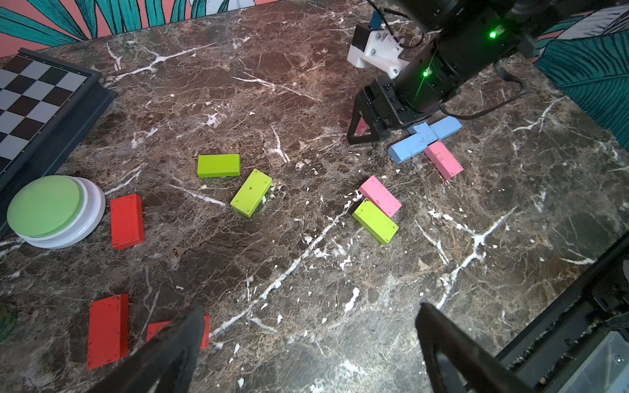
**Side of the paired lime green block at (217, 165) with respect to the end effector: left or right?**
Left.

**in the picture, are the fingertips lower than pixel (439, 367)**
No.

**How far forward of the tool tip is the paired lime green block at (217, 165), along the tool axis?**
0.238 m.

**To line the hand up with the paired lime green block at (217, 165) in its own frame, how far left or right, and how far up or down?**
Left 0.133 m, down 0.026 m.

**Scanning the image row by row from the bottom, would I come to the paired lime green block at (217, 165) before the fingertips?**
No.

